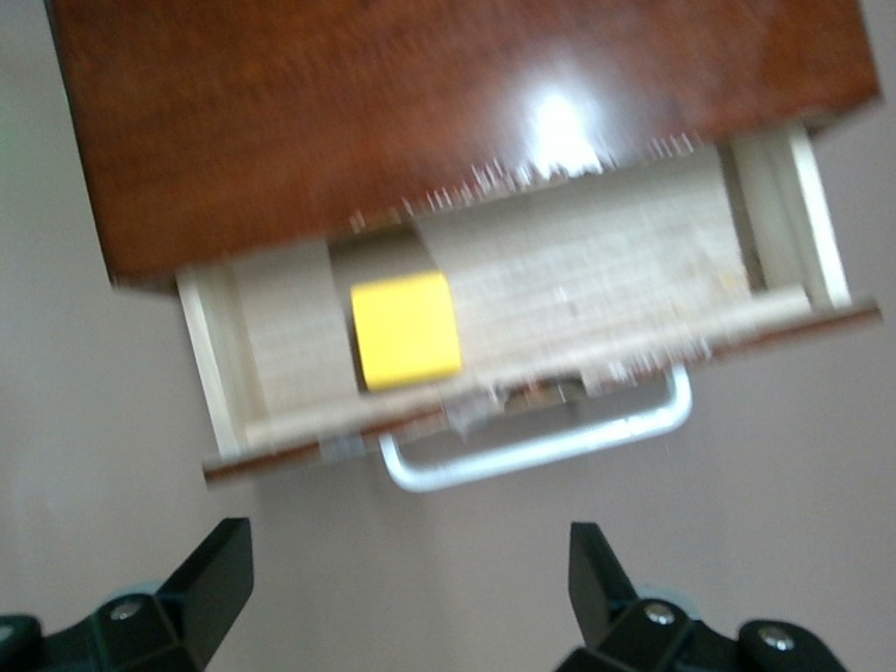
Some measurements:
[request] Hauling the handle over to the yellow block near (406, 328), which side of the handle is the trailing side, left or right?
[reply] right
[request] Suppose the image is rotated so its right edge becomes the top edge. Would the handle be above or below the yellow block near (406, 328)?
[reply] above
